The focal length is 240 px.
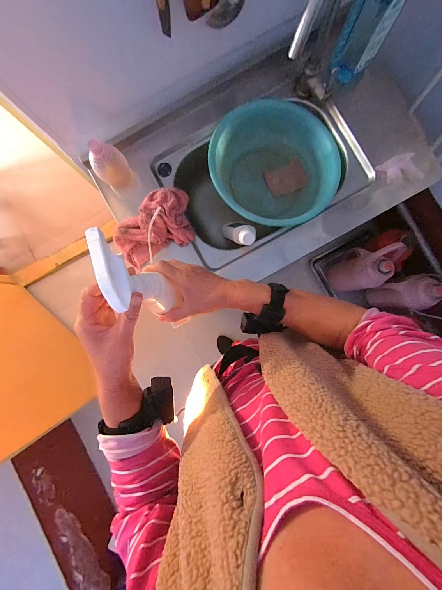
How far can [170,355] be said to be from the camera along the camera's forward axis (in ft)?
4.41

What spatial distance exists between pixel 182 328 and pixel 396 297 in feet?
3.44

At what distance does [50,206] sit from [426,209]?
2.13 metres

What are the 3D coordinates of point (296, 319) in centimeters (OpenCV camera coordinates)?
(11.5, 3.7, 37.0)

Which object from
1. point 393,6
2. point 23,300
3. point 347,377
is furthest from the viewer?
point 23,300

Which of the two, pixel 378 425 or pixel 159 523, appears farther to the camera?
pixel 159 523

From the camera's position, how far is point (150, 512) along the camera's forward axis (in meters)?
0.30

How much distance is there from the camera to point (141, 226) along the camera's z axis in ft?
1.96

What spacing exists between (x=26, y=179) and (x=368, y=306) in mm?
2153

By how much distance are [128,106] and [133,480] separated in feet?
2.56

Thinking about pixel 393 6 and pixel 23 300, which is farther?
pixel 23 300

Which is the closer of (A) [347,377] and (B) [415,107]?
(A) [347,377]

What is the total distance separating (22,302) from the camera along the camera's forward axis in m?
1.39

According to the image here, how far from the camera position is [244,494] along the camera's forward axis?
198 millimetres

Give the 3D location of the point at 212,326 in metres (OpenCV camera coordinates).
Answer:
(-0.050, 0.181, 1.385)

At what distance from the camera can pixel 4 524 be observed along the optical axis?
872 mm

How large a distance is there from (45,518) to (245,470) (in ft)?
4.52

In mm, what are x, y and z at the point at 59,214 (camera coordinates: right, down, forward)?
(-1119, -559, 1686)

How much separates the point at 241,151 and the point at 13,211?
1.60 meters

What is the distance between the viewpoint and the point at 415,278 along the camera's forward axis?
1063 millimetres

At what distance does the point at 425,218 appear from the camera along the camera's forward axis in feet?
3.36

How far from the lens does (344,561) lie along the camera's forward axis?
0.14 meters

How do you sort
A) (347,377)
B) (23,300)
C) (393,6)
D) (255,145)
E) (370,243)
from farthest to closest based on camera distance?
(23,300) > (370,243) > (255,145) > (393,6) > (347,377)
